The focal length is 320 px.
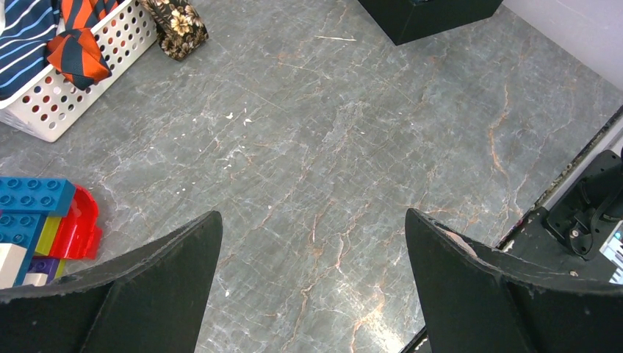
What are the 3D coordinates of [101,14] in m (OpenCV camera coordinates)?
(-0.304, -0.230, 0.443)

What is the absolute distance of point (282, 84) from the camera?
0.466 meters

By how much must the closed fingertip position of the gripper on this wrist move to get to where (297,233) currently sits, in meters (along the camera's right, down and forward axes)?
(-0.021, 0.047, 0.221)

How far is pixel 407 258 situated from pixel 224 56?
1.258 ft

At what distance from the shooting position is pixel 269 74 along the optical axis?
0.471 m

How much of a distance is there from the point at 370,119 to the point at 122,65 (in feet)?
1.142

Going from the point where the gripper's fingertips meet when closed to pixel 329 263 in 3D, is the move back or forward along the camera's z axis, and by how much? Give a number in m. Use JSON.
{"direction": "forward", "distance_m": 0.211}

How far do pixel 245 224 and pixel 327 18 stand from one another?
38.5cm

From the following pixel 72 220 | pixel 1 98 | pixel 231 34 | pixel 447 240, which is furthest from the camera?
pixel 231 34

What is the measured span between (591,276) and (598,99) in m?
0.340

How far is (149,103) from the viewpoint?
421 millimetres

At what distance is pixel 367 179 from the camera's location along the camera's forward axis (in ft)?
1.362

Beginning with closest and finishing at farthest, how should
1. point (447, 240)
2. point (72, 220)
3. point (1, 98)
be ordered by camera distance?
point (447, 240), point (72, 220), point (1, 98)

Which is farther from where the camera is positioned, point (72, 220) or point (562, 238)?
point (562, 238)

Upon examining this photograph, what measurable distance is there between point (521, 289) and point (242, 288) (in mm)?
312

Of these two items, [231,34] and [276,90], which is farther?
[231,34]

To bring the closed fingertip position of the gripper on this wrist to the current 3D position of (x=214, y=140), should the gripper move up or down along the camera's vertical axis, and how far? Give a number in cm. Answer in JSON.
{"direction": "up", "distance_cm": 6.7}

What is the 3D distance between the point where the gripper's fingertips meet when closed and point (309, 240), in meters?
0.227

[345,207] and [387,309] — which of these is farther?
[345,207]

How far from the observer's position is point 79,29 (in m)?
0.405

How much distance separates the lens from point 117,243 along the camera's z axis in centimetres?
33.8

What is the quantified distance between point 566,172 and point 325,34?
1.405 feet

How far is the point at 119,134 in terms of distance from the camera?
394 millimetres

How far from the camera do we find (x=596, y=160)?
47.2 centimetres

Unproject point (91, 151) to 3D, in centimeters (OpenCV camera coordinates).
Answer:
(-27.2, -3.2, 38.0)

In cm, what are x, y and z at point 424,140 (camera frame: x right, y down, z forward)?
(15.5, -5.3, 45.6)

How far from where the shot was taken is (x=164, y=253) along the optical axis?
0.093 metres
